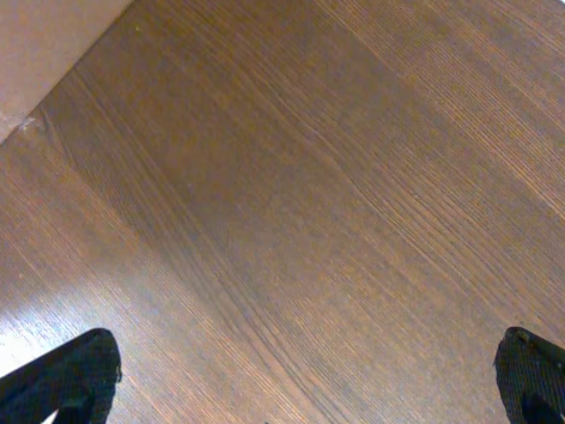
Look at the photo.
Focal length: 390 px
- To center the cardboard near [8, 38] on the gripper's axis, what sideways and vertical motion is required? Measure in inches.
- left: 10.3 in, up: 2.3 in
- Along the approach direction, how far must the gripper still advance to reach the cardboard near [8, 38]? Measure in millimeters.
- 290 mm
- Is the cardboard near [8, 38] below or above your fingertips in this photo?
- above
